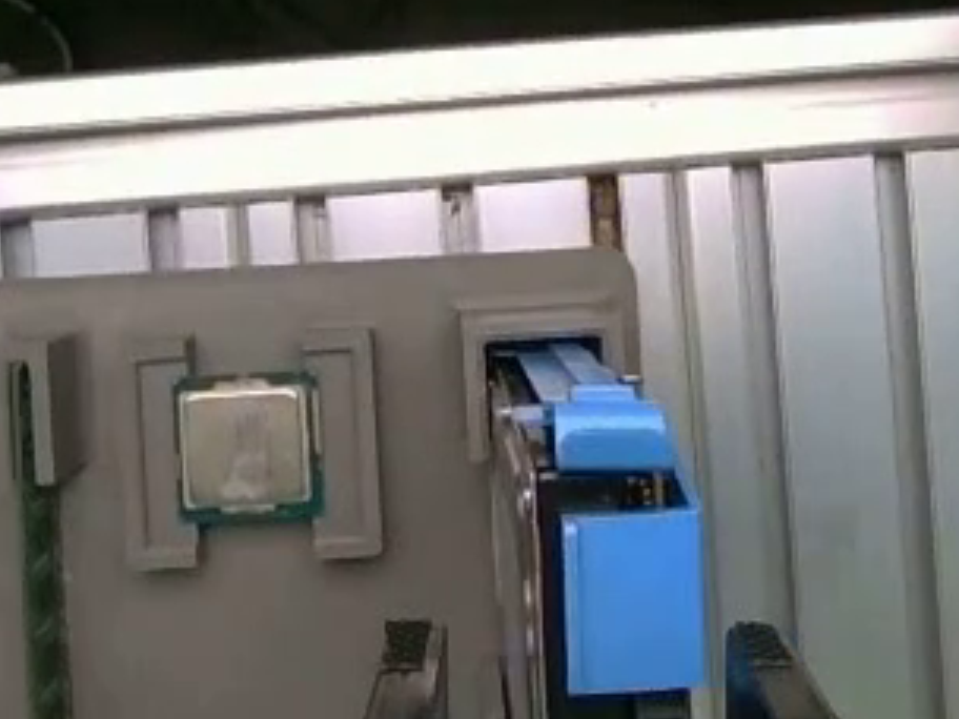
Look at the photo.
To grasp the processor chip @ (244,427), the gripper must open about 0.034 metres.
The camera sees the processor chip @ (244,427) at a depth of 0.315 metres.
